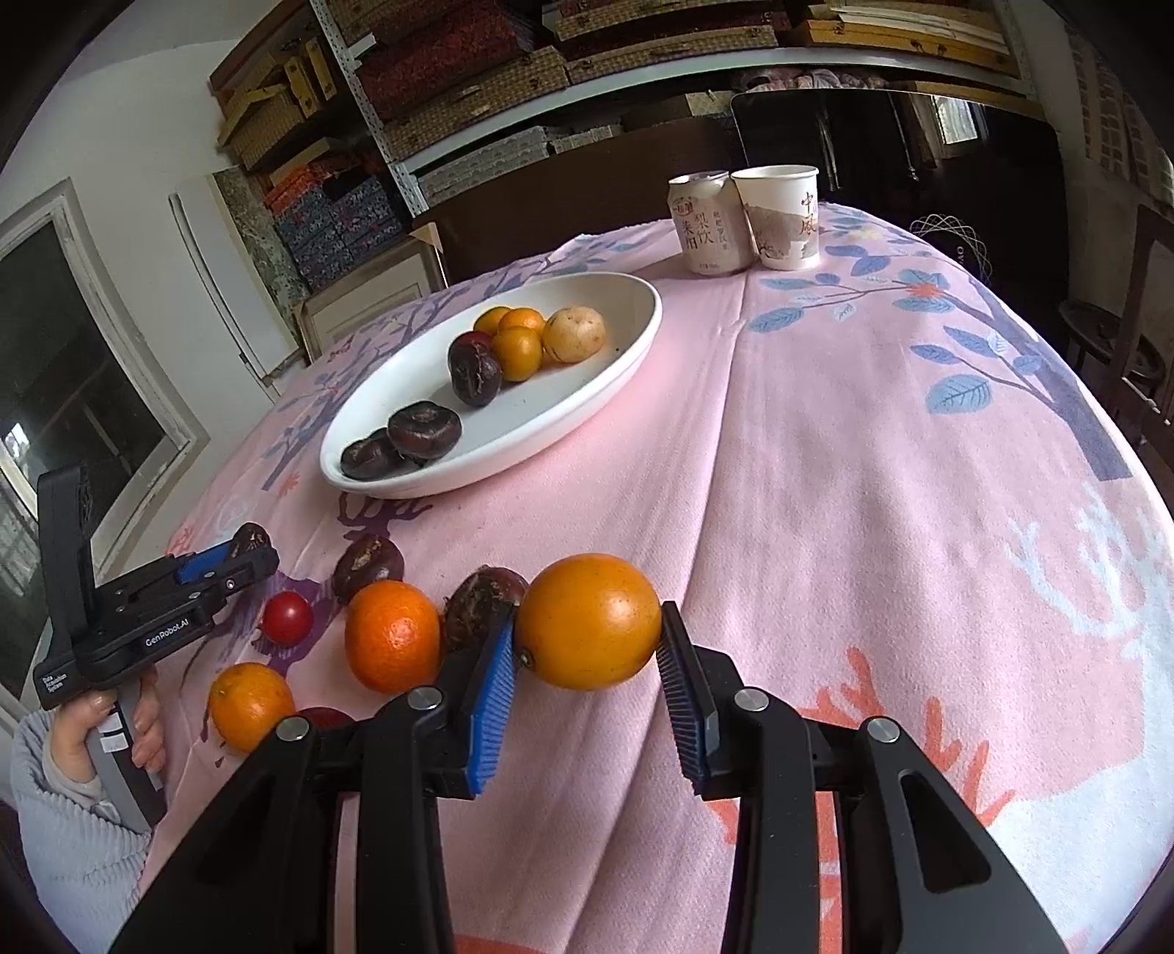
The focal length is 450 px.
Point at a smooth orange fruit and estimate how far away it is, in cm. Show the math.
Location: (588, 621)
Edges: (515, 622), (661, 622)
Size in pixels = 661 - 515 = 146 px
Physical size ~ 3.7 cm
Depth = focal length * physical size / size in pixels = 450 * 3.7 / 146 = 11.4 cm
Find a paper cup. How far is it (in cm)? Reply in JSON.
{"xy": [782, 217], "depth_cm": 27.5}
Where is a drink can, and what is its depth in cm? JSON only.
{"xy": [709, 224], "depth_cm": 31.2}
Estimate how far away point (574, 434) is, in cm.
24.5
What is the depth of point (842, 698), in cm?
10.7
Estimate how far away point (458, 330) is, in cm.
38.2
